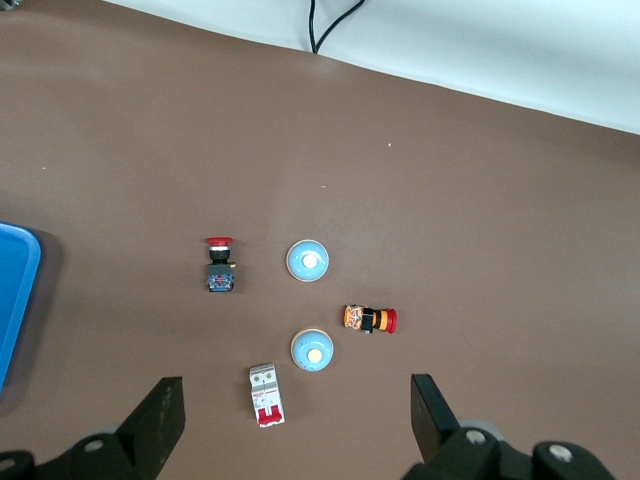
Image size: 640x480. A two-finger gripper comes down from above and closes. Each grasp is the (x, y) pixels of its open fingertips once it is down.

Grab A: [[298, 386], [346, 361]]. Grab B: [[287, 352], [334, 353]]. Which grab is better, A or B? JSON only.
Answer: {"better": "B", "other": "misses"}

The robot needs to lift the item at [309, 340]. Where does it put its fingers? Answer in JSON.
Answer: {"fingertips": [[286, 359], [336, 336]]}

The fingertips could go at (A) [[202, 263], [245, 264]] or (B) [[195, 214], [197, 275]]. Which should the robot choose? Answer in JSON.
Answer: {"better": "A", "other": "misses"}

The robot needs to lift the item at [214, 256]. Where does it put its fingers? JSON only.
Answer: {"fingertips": [[203, 264], [243, 263]]}

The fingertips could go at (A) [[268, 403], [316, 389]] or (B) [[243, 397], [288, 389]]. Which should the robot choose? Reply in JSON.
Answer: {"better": "B", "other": "finger_hits_object"}

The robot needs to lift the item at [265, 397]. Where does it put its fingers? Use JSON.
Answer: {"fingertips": [[247, 399], [286, 389]]}

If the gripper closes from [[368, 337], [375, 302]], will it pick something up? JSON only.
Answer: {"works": true}

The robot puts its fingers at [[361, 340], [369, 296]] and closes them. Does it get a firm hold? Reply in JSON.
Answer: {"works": true}

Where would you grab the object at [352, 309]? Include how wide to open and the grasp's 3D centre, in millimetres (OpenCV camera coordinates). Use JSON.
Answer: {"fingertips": [[365, 336], [369, 300]], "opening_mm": 56, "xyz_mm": [71, 119, 601]}

